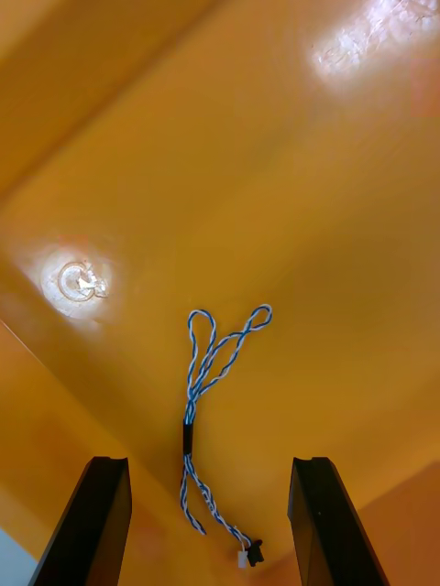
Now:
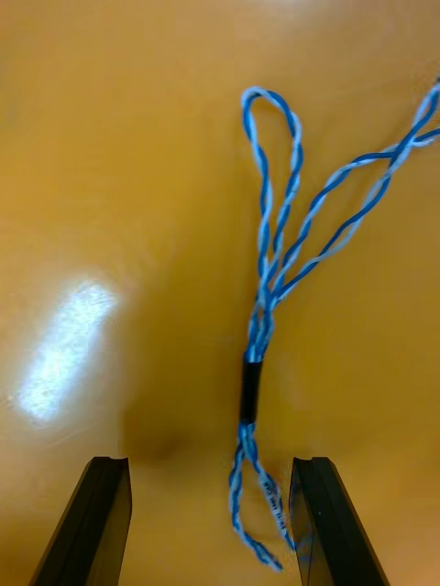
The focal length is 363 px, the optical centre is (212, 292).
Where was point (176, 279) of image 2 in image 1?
[303, 269]
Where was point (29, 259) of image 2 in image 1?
[237, 234]
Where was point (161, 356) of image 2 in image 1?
[278, 306]
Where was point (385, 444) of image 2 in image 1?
[369, 393]
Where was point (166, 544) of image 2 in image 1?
[227, 421]
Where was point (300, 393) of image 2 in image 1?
[338, 349]
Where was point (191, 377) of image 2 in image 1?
[288, 322]
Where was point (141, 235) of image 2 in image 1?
[296, 242]
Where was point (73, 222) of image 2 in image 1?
[267, 224]
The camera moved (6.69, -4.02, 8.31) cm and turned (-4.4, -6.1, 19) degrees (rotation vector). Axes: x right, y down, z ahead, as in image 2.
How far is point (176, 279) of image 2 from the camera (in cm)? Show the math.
Match in image 1: (303, 269)
Lens distortion: small
With the camera's turn undone = (303, 269) rotated by (4.4, 6.1, -19) degrees = (328, 204)
Parallax in x = 328 − 176 = 152 px
Pixels from centre = 328 − 212 = 116 px
Depth = (focal length × move right − pixels from centre × move ahead) ÷ parallax = (363 × 6.69 − 116 × 8.31) ÷ 152 = (2428.47 − 963.96) ÷ 152 = 1464.51 ÷ 152 = 9.6 cm
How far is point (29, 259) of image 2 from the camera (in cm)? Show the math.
Match in image 1: (237, 234)
Lens distortion: small
With the camera's turn undone = (237, 234) rotated by (4.4, 6.1, -19) degrees = (251, 193)
Parallax in x = 251 − 29 = 222 px
Pixels from centre = 251 − 212 = 39 px
Depth = (focal length × move right − pixels from centre × move ahead) ÷ parallax = (363 × 6.69 − 39 × 8.31) ÷ 222 = (2428.47 − 324.09) ÷ 222 = 2104.38 ÷ 222 = 9.5 cm
